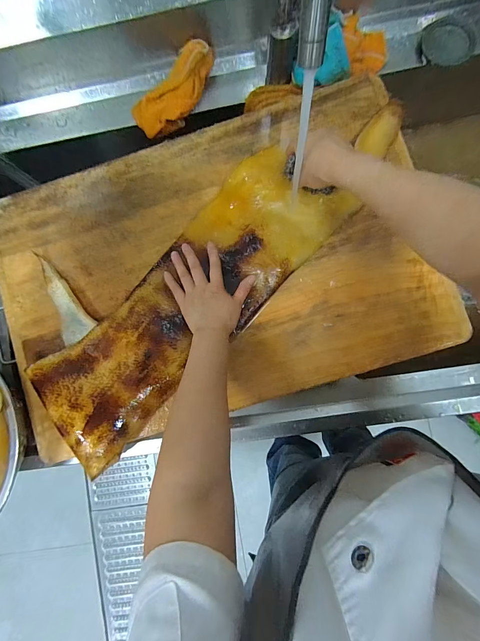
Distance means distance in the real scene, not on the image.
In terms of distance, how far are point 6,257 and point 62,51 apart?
343 mm

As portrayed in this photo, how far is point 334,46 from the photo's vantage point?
0.479m

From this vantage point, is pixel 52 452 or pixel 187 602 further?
pixel 52 452

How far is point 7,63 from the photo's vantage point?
512 mm

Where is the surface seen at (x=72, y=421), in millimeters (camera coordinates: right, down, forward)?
(-240, 145, 445)

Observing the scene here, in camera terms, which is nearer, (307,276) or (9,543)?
(307,276)

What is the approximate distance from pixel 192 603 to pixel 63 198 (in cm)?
57.2

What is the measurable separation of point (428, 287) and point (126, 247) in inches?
18.72

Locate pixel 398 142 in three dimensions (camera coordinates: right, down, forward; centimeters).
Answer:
(24.8, -27.8, 48.6)

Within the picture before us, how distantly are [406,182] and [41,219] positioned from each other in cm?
54.4

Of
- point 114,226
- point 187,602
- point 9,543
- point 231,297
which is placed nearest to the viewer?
point 187,602

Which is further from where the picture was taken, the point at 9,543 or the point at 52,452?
the point at 9,543

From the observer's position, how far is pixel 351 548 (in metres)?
0.198

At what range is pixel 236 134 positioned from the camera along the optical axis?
504 mm

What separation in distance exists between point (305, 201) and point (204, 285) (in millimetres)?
200

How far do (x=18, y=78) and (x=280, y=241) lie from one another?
1.769 ft

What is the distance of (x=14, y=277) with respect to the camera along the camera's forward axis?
20.51 inches

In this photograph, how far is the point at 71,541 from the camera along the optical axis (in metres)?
1.560

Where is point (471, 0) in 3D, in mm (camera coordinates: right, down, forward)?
(376, -519, 504)

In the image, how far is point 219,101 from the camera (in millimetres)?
574

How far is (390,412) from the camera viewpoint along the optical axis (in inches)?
18.96

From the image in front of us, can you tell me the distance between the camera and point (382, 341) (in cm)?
47.3

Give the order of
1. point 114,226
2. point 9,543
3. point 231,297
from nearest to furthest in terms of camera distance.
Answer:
point 231,297 < point 114,226 < point 9,543
